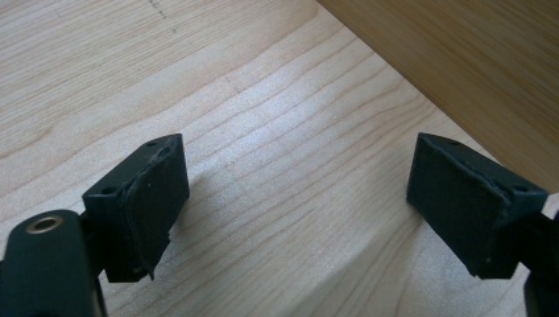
3D distance between the surface at (234,126) and the surface at (148,111) - 35 millimetres
the surface at (75,208) camera depth - 98 millimetres
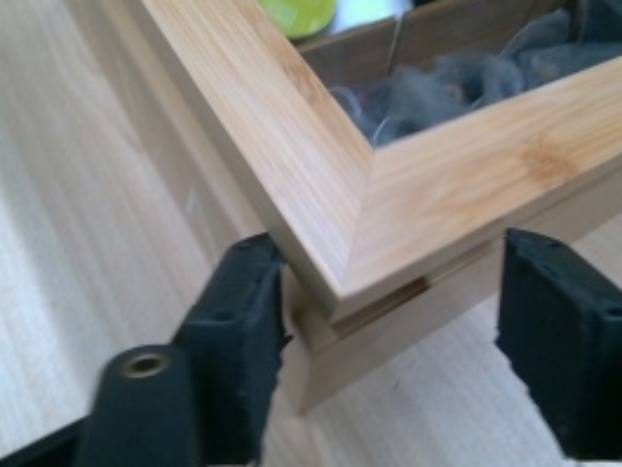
3D distance between the surface at (388,451) and the surface at (36,62) - 220 millimetres
the surface at (388,451) camera depth - 167 millimetres
